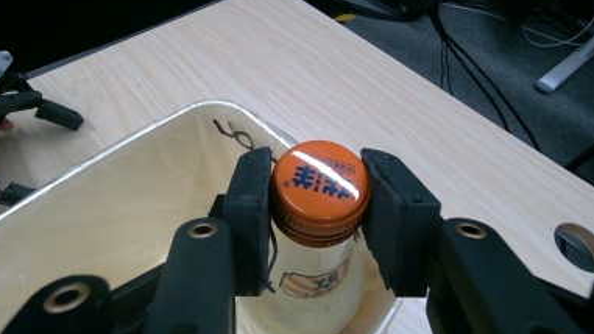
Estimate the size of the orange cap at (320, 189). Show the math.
True span ≈ 3.0 cm
Edge pixels: (320, 141), (320, 245)
Apparent span = 245 - 141 = 104 px
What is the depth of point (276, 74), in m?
0.437
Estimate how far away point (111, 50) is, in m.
0.444
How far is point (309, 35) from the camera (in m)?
0.491
